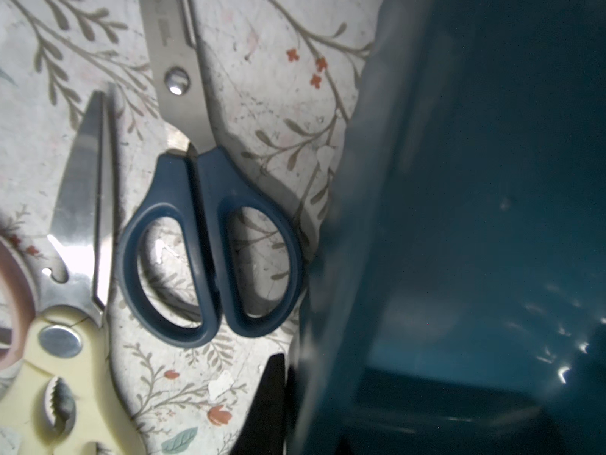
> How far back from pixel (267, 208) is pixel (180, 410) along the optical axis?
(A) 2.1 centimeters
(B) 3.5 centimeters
B
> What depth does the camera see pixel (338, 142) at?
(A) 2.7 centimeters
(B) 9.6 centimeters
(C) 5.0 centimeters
B
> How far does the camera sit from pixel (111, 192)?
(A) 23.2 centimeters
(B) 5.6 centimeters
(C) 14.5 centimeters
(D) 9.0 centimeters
D
